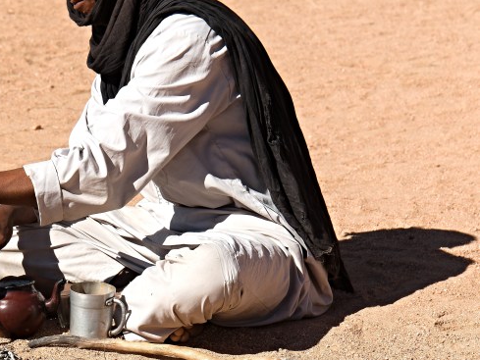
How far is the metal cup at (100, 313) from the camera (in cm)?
728.5
